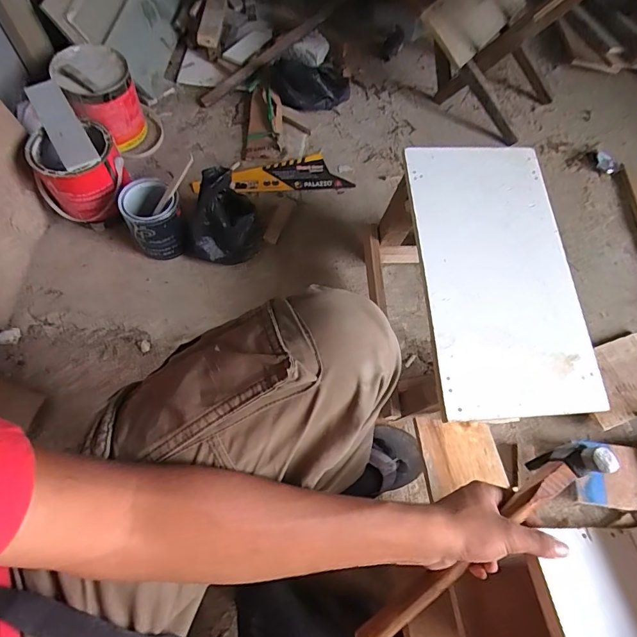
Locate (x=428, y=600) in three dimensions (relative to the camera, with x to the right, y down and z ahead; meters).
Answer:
(0.096, 0.247, 0.361)

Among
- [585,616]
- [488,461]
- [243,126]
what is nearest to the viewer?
[585,616]

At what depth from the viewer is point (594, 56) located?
48.40 inches

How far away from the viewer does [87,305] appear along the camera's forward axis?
2.683ft

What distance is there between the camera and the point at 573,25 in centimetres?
120.3

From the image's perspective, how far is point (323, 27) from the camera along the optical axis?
3.835ft

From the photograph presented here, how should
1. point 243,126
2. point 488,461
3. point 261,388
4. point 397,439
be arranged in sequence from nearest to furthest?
point 261,388 < point 488,461 < point 397,439 < point 243,126

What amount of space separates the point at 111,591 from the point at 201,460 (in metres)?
0.138

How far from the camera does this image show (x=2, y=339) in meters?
0.786

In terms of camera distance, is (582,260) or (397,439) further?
(582,260)

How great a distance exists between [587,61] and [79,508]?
161.7cm

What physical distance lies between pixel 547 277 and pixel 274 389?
0.499 meters

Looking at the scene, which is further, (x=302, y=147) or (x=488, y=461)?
(x=302, y=147)

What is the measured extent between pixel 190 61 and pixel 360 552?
4.117 ft

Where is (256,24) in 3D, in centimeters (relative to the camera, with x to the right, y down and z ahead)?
(-19.0, -90.3, 126.6)

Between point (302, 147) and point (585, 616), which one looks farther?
point (302, 147)

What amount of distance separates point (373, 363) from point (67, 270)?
30.00 inches

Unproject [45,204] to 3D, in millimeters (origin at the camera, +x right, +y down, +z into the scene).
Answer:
(-553, -232, 834)

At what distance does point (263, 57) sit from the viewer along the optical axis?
1153mm

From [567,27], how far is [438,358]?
1247mm

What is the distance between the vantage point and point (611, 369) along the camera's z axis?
0.798m

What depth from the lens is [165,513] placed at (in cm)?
27.7

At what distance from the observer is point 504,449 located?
2.568 ft
